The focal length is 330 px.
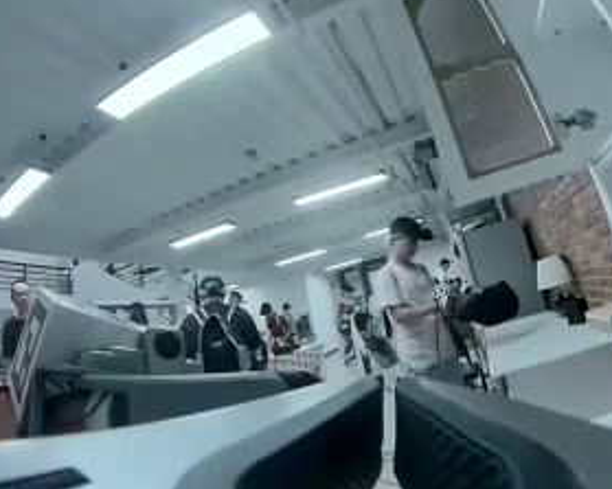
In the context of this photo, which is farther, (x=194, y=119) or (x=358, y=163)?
(x=358, y=163)

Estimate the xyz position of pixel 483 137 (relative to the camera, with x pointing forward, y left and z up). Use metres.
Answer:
(0.619, -0.373, 0.233)

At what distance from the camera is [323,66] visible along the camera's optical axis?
2420 mm

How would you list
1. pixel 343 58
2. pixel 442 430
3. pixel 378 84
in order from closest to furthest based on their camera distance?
pixel 442 430 → pixel 343 58 → pixel 378 84

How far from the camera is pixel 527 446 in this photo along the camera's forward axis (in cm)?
5.7

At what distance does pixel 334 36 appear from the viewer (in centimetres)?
212.6

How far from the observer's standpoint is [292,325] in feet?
13.103

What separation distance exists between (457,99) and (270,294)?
3867 mm

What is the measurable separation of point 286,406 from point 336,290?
3907 mm

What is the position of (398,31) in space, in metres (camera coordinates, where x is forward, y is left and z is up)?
(2.112, -0.614, 1.580)

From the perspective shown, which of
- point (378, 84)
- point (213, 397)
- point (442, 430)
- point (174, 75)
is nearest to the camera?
point (442, 430)

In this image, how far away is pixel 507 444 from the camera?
0.198 feet

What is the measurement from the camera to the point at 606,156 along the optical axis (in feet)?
1.422

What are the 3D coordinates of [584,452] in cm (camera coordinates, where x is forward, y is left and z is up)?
(4.9, -5.6, -4.7)

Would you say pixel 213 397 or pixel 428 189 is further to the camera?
pixel 428 189

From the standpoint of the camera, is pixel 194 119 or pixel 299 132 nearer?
pixel 194 119

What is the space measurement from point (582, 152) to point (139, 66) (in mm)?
2619

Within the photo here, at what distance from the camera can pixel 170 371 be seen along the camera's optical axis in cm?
19.6

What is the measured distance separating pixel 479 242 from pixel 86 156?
3635mm

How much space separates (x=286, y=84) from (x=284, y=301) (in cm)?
260.2

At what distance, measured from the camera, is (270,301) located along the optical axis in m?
4.303

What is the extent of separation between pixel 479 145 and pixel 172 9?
6.644 feet

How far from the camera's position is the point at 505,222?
2.354 m
